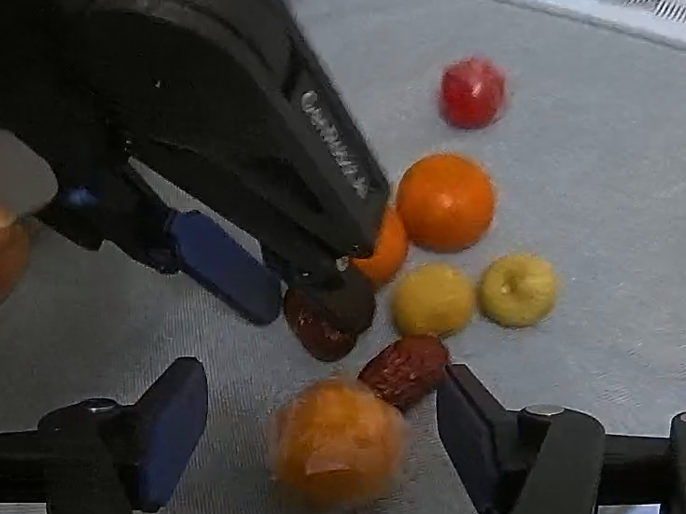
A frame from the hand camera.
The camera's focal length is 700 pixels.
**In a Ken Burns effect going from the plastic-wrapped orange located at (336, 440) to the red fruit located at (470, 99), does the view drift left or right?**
right

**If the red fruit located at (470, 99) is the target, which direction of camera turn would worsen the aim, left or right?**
left

